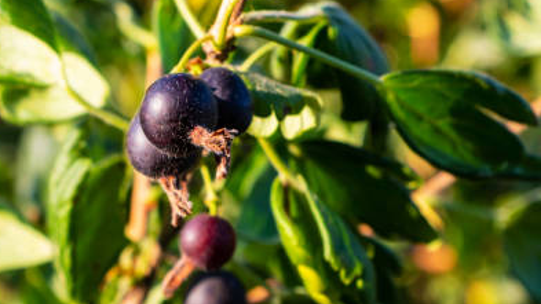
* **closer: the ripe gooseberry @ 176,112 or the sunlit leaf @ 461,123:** The ripe gooseberry.
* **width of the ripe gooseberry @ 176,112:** 1cm.
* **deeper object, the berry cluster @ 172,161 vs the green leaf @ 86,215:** The green leaf.
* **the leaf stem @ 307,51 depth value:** 20cm.
